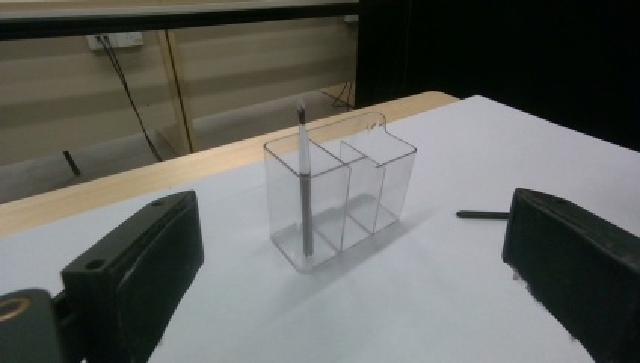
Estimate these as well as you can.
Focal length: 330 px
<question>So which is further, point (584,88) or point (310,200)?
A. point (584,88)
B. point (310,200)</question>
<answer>A</answer>
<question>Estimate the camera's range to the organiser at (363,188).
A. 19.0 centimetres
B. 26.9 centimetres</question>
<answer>B</answer>
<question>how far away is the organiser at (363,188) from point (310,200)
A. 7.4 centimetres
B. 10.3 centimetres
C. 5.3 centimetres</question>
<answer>C</answer>
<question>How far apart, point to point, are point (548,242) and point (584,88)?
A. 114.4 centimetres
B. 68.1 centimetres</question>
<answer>A</answer>
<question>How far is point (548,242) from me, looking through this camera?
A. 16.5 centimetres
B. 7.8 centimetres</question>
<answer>B</answer>
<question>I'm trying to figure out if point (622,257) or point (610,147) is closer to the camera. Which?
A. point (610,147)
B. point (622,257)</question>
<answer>B</answer>
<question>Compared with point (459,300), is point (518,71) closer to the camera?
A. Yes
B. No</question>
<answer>B</answer>
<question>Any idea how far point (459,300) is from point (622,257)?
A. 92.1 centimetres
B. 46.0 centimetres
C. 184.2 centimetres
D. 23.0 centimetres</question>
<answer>D</answer>
